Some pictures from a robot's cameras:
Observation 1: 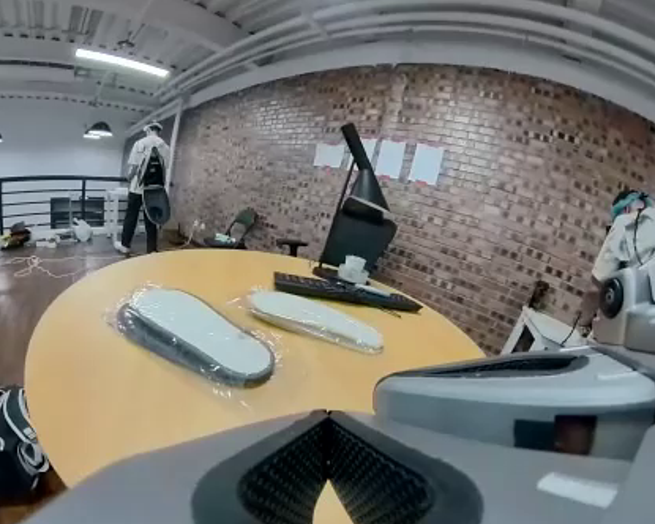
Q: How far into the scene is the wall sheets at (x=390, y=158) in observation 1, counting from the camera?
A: 1.88 meters
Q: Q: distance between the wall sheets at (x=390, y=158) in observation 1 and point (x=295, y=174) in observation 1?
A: 0.99 meters
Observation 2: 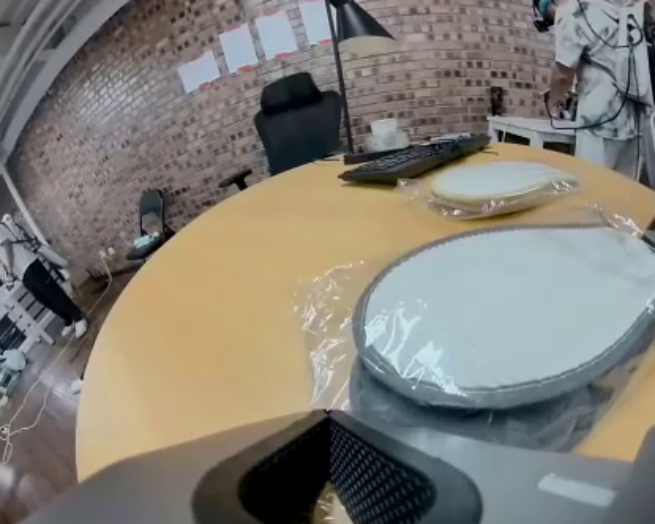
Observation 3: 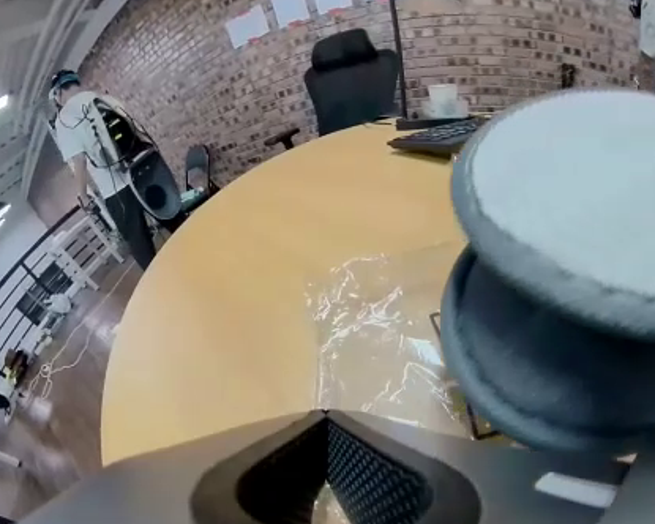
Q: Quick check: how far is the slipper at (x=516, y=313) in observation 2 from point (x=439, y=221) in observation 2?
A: 0.17 meters
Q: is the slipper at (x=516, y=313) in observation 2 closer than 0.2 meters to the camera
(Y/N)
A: Y
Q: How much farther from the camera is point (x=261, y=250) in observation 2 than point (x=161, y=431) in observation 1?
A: 0.12 meters
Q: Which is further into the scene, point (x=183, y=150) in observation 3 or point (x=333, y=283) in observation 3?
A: Point (x=183, y=150) in observation 3
